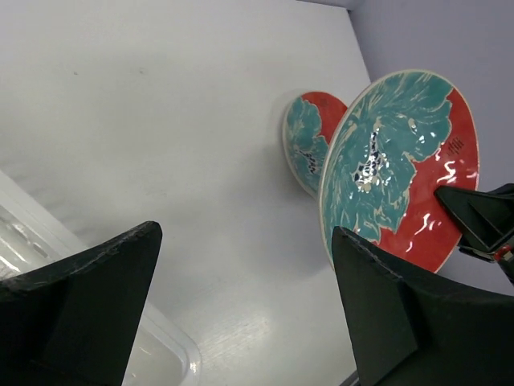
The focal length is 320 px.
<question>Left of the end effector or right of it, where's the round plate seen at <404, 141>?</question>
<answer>right</answer>
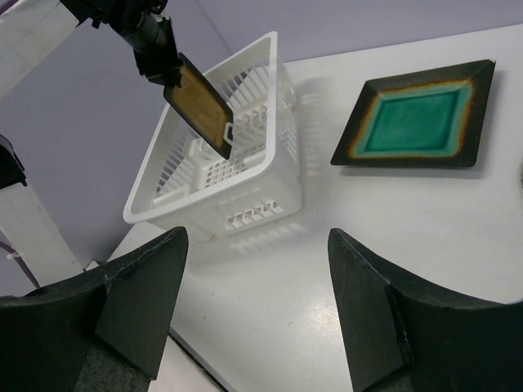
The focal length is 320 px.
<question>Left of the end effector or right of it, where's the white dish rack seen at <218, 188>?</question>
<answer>left</answer>
